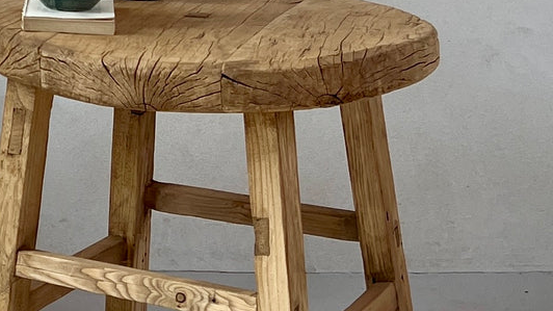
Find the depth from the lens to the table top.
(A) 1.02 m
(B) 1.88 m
(B)
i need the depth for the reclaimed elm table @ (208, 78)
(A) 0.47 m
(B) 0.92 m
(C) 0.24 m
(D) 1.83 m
(D)
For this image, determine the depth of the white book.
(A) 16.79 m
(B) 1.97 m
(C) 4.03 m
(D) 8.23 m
(B)
